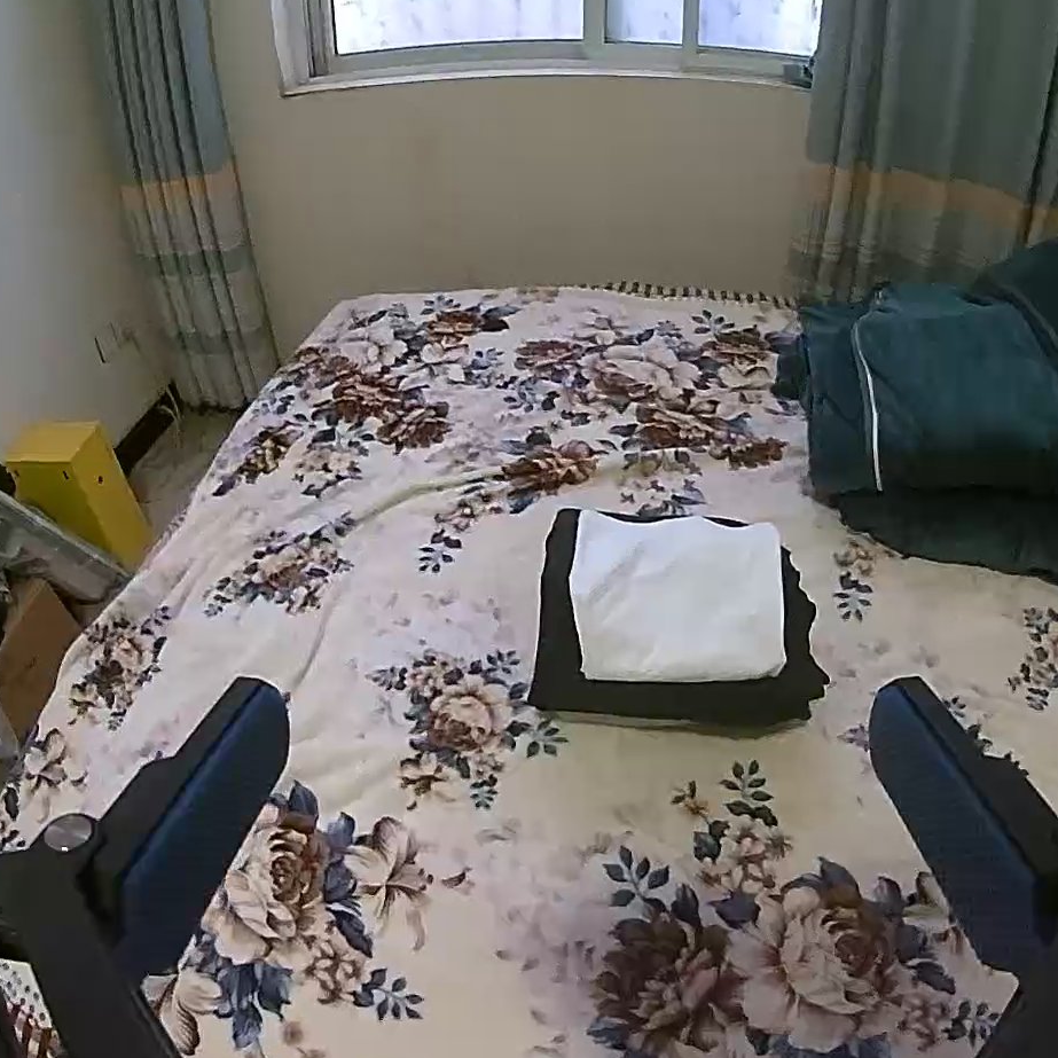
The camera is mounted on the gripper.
Let's figure out how wide the white garment at (x=669, y=598) is. In cm, please. Answer in a sentence.
The real-world width of the white garment at (x=669, y=598) is close to 22.0 cm.
Quick one: the black garment at (x=784, y=697) or the floral bedspread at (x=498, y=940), which is farther out from the camera? Answer in a sentence.
Out of the floral bedspread and the black garment at (x=784, y=697), the one further from the camera is the black garment.
